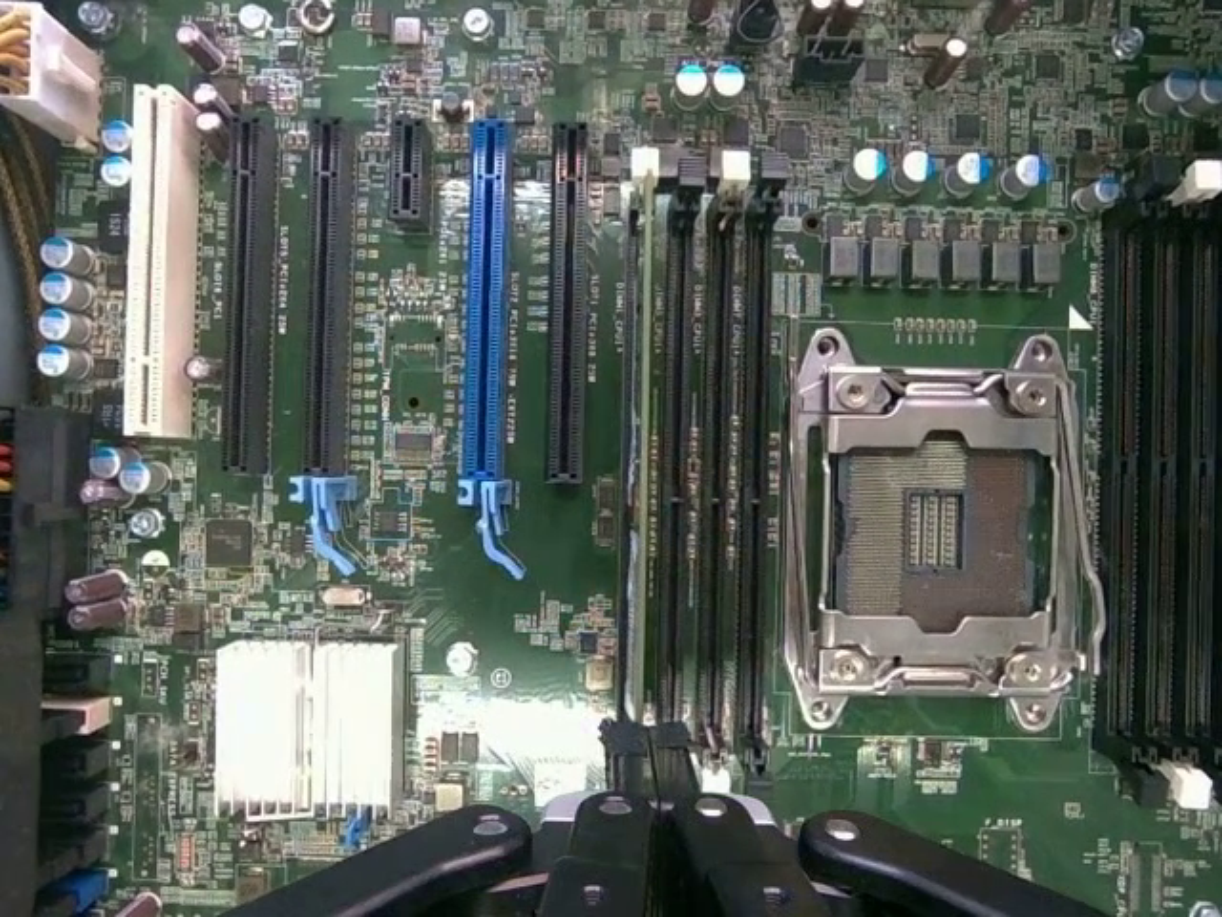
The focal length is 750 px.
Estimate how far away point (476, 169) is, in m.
0.19
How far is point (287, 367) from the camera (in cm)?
19.6
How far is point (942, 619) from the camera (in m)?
0.19
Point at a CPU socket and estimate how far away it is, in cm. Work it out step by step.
Position in the image: (940, 568)
Edge pixels: (942, 693), (945, 368)
Span in the image = sqrt((945 - 942)^2 + (693 - 368)^2) = 325 px
Real span ≈ 8.3 cm
Depth = focal length * real span / span in the image = 750 * 8.3 / 325 = 19.2 cm
